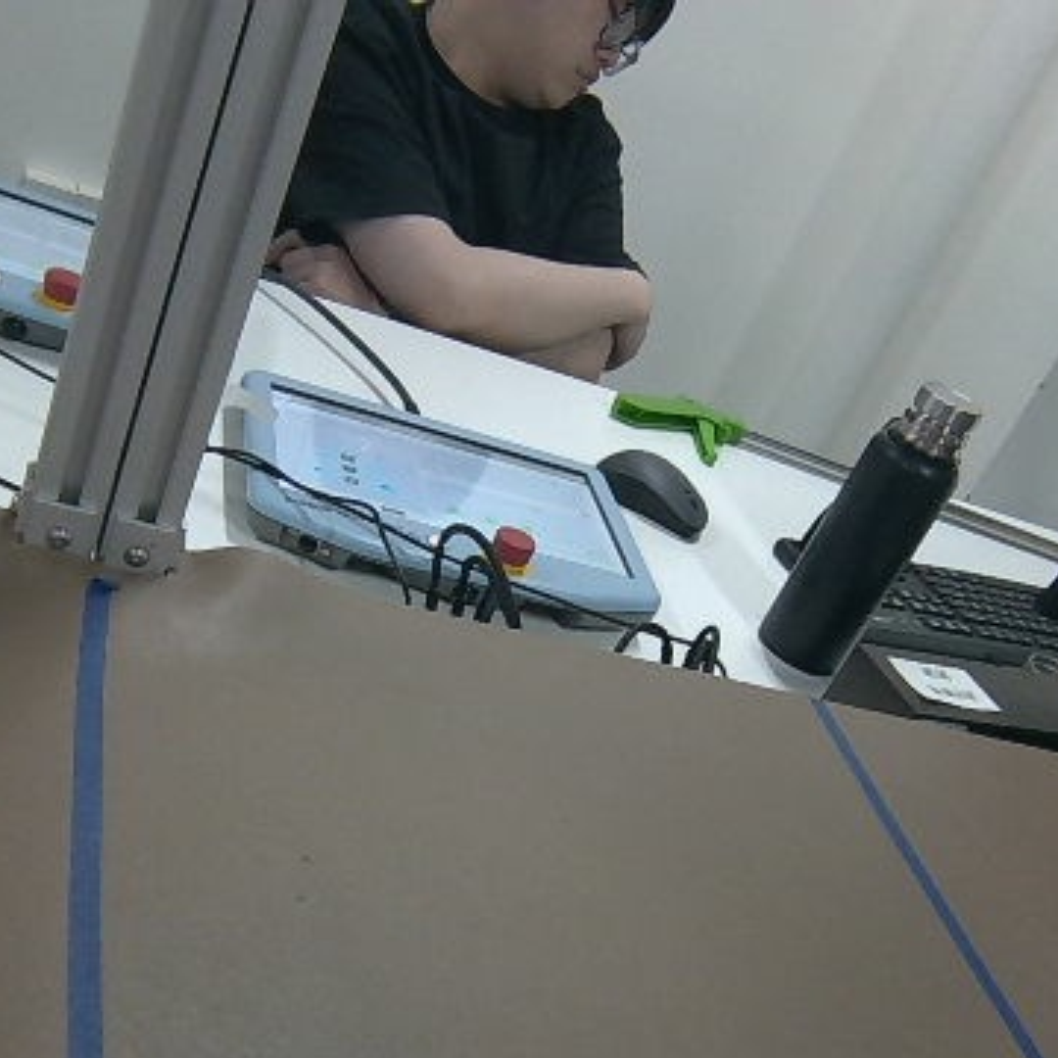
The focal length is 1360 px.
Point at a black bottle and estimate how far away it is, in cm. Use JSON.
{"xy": [889, 501], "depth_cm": 98.1}
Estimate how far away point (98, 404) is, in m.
0.55
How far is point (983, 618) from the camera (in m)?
1.24
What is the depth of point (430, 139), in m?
1.43
